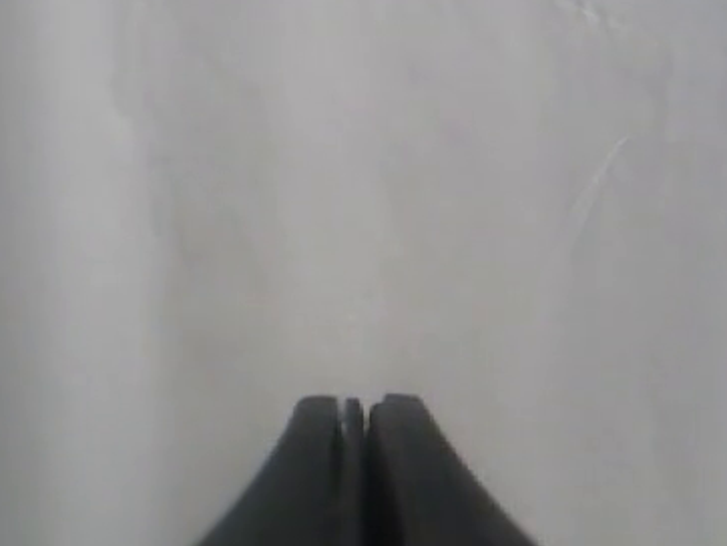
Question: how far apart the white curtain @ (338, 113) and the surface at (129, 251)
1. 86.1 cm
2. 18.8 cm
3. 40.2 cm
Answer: 2.

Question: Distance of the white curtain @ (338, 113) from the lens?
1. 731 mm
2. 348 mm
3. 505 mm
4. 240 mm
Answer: 1.

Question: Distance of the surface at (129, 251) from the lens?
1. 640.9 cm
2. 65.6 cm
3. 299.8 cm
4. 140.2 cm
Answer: 2.

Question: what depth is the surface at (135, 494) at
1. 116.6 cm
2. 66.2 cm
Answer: 2.

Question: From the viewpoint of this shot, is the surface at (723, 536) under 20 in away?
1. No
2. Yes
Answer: 1.

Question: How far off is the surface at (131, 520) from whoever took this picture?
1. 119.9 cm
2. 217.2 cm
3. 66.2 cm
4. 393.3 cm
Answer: 3.

